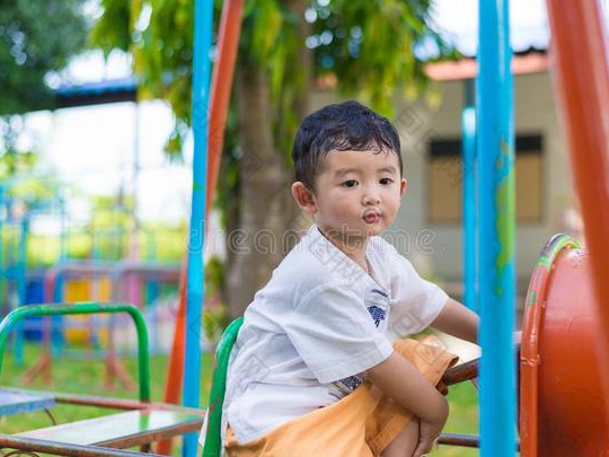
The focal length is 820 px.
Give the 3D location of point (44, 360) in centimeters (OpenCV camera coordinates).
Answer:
(-166, 84, 526)

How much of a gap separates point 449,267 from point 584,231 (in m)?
8.48

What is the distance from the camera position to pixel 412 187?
9.07 m

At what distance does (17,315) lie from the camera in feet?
5.65

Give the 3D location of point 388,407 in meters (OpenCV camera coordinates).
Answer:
(0.13, 0.29, 1.31)

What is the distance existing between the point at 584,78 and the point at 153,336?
7042mm

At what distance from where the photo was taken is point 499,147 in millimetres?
895

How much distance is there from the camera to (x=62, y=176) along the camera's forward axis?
7.67 meters

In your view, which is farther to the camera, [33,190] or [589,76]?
[33,190]

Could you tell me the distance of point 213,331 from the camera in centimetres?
578

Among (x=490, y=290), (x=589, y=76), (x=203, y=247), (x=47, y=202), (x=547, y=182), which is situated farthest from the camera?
(x=547, y=182)

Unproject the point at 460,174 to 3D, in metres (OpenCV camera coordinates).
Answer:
(1.51, -0.52, 7.92)

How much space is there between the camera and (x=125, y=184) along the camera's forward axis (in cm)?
937

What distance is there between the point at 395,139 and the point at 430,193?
798cm

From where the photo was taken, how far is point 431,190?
928 cm

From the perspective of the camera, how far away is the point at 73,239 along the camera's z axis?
42.3ft

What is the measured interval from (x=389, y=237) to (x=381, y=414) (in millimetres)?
4311

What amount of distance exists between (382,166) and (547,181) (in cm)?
764

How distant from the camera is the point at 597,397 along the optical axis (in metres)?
1.13

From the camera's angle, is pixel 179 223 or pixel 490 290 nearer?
pixel 490 290

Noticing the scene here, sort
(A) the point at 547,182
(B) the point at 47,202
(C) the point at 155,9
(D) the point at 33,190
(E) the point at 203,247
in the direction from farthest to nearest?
1. (D) the point at 33,190
2. (A) the point at 547,182
3. (B) the point at 47,202
4. (C) the point at 155,9
5. (E) the point at 203,247

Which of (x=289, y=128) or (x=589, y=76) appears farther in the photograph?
(x=289, y=128)

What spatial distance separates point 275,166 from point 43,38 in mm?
5669
